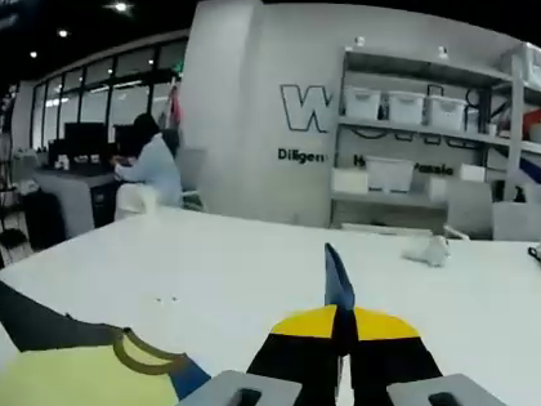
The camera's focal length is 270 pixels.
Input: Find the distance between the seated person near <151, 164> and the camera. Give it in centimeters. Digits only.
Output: 205.2
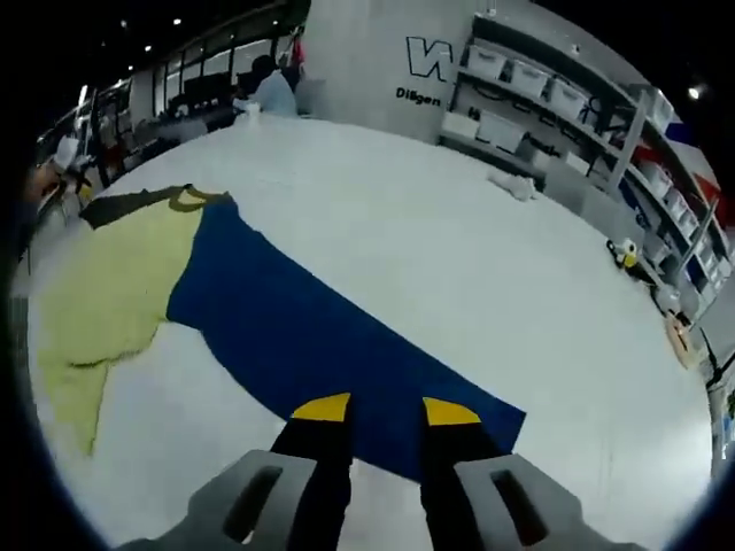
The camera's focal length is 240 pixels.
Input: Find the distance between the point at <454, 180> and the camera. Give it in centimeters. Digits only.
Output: 50.5
